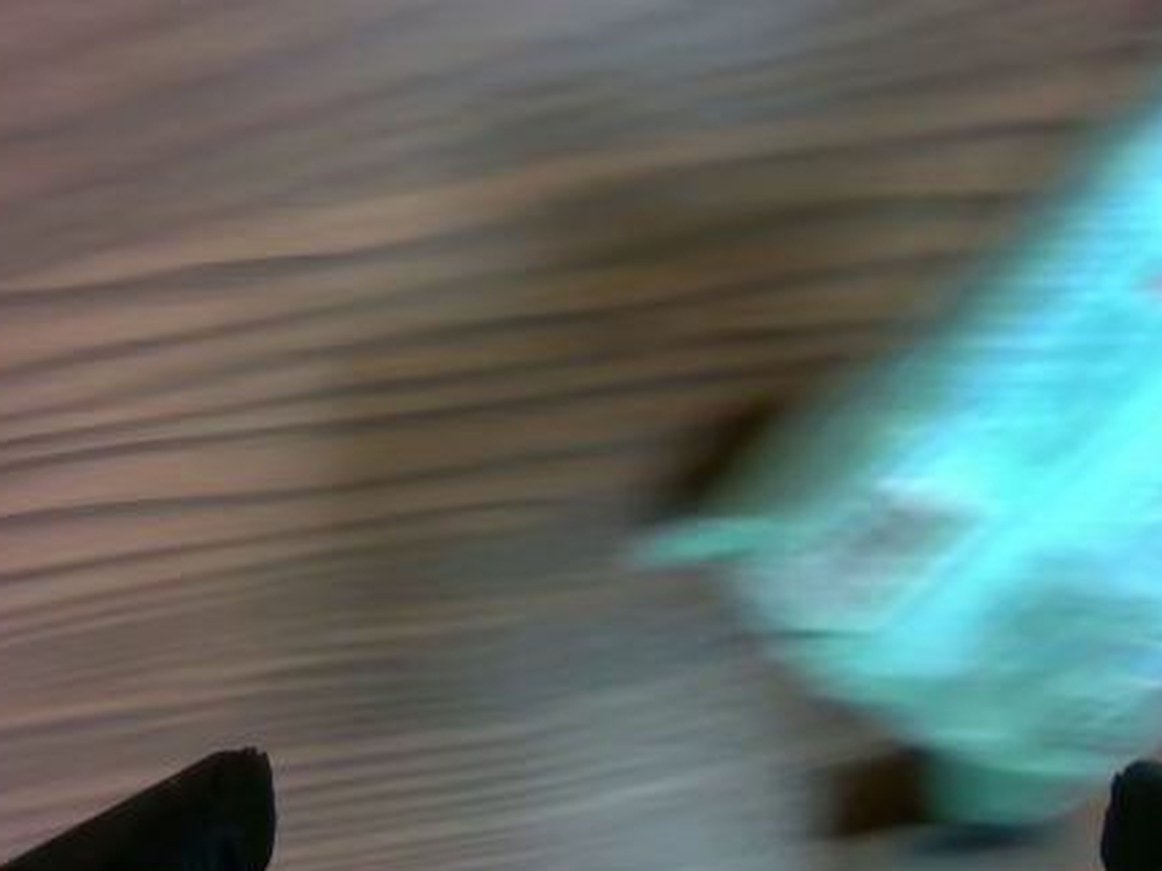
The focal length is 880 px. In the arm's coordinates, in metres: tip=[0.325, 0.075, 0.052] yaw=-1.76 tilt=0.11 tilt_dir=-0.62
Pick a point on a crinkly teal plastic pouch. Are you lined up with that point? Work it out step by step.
Crinkly teal plastic pouch: pixel (1042, 529)
Spot straight below the gripper: (676, 574)
Gap right in the image ≈ 0.063 m
Gap up in the image ≈ 0.008 m
Image right, in the arm's axes = (cos(yaw), sin(yaw)) = (cos(-1.76), sin(-1.76)) = (-0.188, -0.982)
Image up, in the arm's axes = (-sin(yaw), cos(yaw)) = (0.982, -0.188)
Move = gap right × image right + gap up × image up = 0.063 × (-0.188, -0.982) + 0.008 × (0.982, -0.188) = (-0.004, -0.063) m
Target = tip + move = (0.325, 0.075) + (-0.004, -0.063) = (0.321, 0.012) m
Length of the move = √((-0.004)² + (-0.063)²) = 0.063 m
Lined up (within 0.02 m)? 0.063 ≥ 0.02, so no
